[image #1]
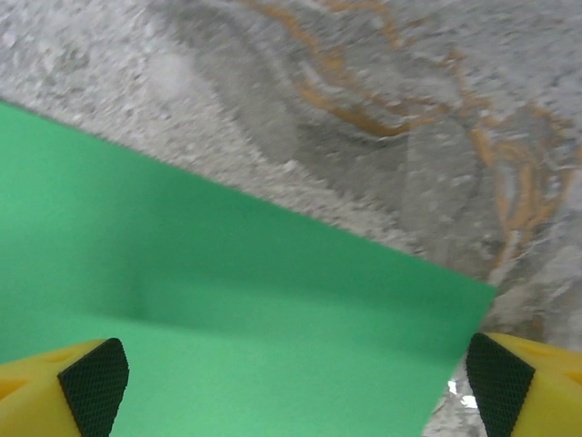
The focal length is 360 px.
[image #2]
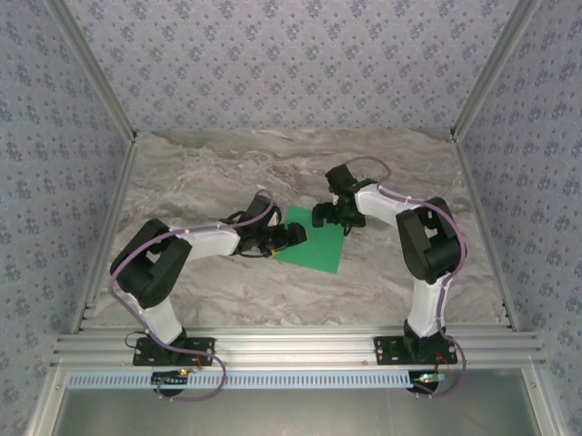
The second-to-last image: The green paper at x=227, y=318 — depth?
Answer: 10.4 centimeters.
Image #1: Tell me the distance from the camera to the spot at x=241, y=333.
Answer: 10.4 centimeters.
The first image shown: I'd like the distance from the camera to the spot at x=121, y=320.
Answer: 10.9 centimeters.
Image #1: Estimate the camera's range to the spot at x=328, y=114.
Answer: 8.9 centimeters.
